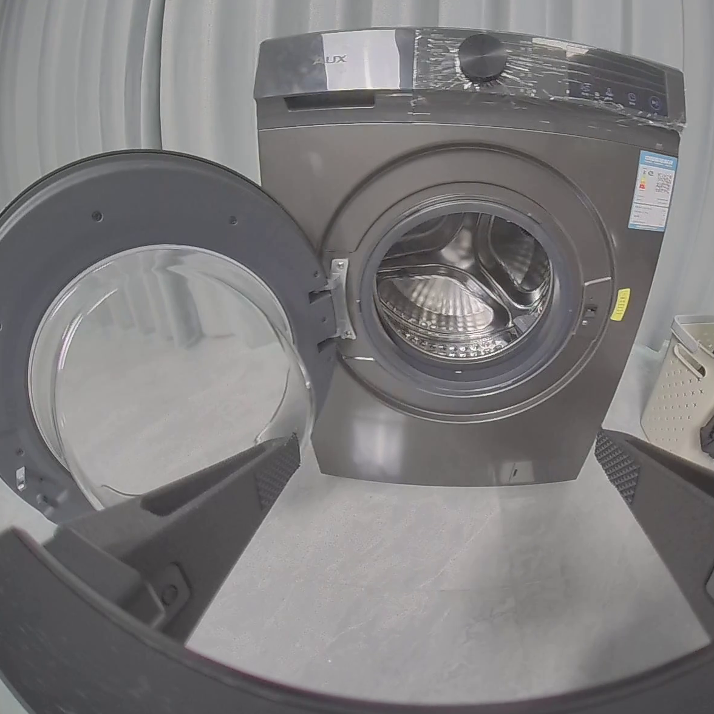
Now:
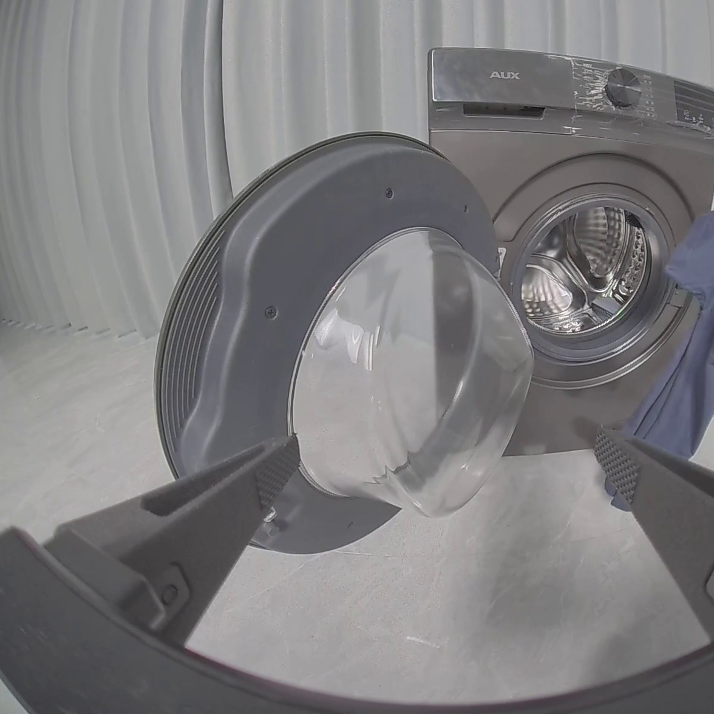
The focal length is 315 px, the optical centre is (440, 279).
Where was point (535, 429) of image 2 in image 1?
[418, 459]
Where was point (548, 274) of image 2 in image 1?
[461, 287]
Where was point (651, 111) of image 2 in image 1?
[527, 85]
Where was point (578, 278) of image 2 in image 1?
[498, 293]
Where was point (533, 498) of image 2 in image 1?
[410, 533]
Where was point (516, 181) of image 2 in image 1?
[349, 182]
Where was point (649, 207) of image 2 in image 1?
[533, 211]
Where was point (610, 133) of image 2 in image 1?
[469, 117]
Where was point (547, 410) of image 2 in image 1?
[427, 440]
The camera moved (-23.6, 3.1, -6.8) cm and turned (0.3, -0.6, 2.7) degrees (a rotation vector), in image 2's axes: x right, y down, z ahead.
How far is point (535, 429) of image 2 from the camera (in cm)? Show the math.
Same point in image 1: (418, 459)
Lens distortion: too large to triangulate
Depth by eye: about 65.4 cm
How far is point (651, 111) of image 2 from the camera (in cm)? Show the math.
Same point in image 1: (527, 85)
Lens distortion: too large to triangulate
Depth by eye: about 40.4 cm
